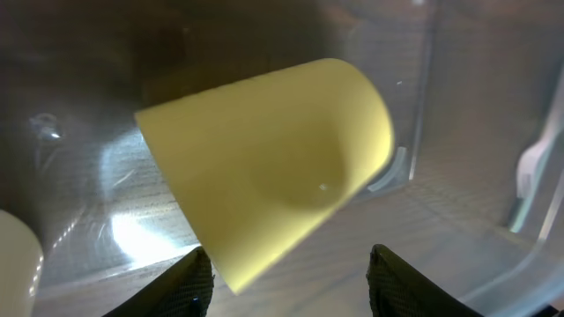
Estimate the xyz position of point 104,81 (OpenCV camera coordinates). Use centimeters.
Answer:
(-7.6, -3.3, 11.9)

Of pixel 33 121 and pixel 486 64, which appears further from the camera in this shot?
pixel 486 64

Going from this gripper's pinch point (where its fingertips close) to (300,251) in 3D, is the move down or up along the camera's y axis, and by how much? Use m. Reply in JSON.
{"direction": "down", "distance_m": 0.030}

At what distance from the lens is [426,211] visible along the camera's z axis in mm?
241

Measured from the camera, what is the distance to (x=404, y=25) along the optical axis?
170 millimetres

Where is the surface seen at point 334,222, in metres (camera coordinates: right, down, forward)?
(0.035, 0.044, 0.201)

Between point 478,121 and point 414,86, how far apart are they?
3.21 inches

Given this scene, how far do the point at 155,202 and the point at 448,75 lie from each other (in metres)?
0.204

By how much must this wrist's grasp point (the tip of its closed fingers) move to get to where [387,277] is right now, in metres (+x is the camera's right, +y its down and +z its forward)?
(0.029, -0.001, -0.017)

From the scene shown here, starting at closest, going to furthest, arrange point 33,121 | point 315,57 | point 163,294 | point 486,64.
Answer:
point 163,294 < point 33,121 < point 315,57 < point 486,64

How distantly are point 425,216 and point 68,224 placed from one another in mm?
247

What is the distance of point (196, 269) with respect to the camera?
8.0 cm

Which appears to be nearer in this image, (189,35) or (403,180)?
(189,35)

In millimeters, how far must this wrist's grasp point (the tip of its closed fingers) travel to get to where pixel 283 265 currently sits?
108

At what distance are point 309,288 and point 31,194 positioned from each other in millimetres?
178

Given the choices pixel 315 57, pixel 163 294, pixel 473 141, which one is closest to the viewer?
pixel 163 294

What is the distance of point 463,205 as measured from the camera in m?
0.260

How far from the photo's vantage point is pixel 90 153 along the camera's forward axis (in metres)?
0.125

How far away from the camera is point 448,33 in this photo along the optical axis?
18.6cm

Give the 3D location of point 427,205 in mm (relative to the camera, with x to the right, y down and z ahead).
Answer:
(120, 39, 239)

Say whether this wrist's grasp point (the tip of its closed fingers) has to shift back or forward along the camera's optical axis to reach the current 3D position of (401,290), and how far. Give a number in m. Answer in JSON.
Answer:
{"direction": "back", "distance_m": 0.027}

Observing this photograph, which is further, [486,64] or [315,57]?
[486,64]

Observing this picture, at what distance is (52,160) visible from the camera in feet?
0.396

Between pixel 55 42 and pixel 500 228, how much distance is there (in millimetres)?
395

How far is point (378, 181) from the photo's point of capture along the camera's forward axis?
8.07 inches

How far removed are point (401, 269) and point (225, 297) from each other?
14.4 cm

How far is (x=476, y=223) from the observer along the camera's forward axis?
28.1 cm
